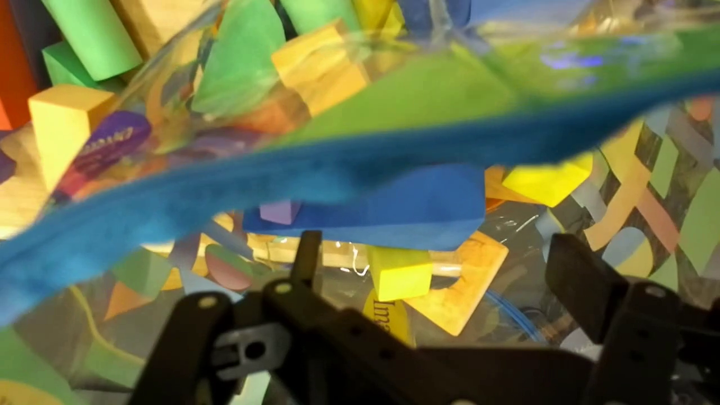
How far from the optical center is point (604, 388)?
0.238 ft

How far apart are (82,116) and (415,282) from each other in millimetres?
244

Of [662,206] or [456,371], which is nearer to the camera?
[456,371]

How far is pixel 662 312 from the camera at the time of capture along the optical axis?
10.4cm

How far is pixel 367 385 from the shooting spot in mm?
79

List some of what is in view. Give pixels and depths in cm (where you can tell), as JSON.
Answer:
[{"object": "yellow label", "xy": [398, 323]}, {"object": "blue block", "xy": [421, 211], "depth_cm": 23.4}, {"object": "small purple block", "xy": [279, 212], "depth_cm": 25.1}]

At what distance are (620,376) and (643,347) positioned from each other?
0.015m

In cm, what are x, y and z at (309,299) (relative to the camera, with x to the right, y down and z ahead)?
(-1.3, 2.6, 10.9)

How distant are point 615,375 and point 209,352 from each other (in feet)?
0.263

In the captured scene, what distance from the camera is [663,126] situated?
20.6 centimetres

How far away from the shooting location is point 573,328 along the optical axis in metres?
0.242

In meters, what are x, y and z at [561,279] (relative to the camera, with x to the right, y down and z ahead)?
(0.073, 0.028, 0.150)

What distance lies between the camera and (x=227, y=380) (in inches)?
4.25

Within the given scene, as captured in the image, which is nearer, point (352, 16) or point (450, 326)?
point (352, 16)

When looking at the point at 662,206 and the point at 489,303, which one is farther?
the point at 489,303

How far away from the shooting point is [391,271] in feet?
0.904

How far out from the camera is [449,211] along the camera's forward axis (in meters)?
0.228

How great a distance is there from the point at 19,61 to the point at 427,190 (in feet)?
0.911
